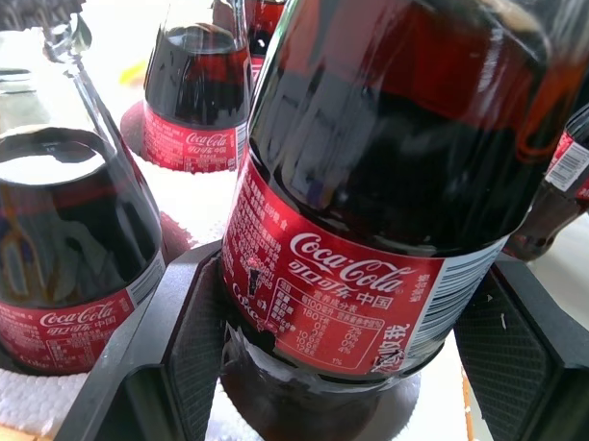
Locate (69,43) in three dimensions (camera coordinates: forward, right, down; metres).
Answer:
(0.091, -0.054, -0.043)

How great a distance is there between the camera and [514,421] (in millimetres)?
66

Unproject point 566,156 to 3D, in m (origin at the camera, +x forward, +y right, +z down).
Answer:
(0.255, 0.187, -0.044)

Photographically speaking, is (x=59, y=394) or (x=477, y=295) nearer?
(x=477, y=295)

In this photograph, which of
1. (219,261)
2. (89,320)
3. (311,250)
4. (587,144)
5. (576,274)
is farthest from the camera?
(576,274)

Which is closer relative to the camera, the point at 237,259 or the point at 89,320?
the point at 237,259

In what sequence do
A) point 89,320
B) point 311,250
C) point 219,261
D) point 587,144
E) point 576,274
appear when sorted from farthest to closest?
point 576,274, point 587,144, point 89,320, point 219,261, point 311,250

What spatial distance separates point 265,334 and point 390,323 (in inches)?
0.89

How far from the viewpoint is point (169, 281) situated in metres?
0.074

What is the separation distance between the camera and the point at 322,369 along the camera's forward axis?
7.0 cm

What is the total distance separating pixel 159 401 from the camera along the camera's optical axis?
61 millimetres

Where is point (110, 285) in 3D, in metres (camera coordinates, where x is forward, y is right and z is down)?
(0.109, -0.053, 0.019)

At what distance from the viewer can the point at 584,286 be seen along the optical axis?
301 mm

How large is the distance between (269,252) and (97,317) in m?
0.075

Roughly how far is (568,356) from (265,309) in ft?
0.161

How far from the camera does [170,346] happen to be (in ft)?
0.201

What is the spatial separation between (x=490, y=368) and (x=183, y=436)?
2.32 inches

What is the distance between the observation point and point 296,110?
0.058m

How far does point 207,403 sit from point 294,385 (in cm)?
1.8

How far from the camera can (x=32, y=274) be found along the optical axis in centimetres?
9.9

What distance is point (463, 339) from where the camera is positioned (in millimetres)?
81

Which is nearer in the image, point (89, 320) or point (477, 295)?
point (477, 295)

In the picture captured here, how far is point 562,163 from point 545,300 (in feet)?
0.797
